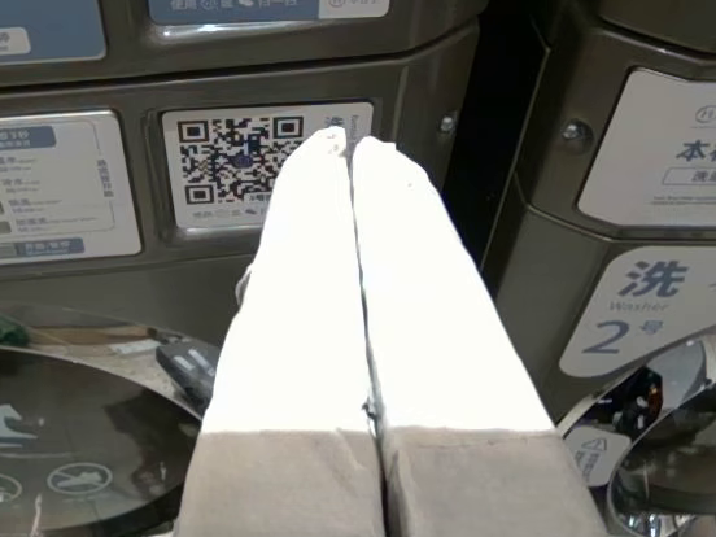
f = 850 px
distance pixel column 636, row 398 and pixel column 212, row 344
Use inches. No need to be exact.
They're about 13 inches apart.

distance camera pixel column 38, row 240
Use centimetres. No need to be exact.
Its depth is about 43 centimetres.

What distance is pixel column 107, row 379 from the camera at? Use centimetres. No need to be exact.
Depth: 59 centimetres.

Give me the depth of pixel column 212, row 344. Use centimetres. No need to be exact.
I'd estimate 55 centimetres.

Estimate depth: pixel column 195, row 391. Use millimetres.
The camera is 598 millimetres from pixel column 195, row 391.

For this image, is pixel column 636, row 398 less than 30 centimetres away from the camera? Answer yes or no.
no

